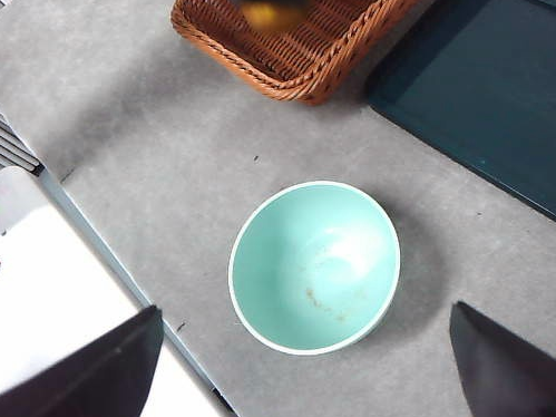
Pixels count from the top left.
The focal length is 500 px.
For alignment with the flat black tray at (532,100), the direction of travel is right.
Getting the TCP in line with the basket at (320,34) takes one centimetre to the right and five centimetres up.
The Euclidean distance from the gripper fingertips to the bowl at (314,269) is twenty-seven centimetres.
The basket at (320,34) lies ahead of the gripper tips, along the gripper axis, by forty centimetres.
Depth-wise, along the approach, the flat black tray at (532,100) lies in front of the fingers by twenty-nine centimetres.
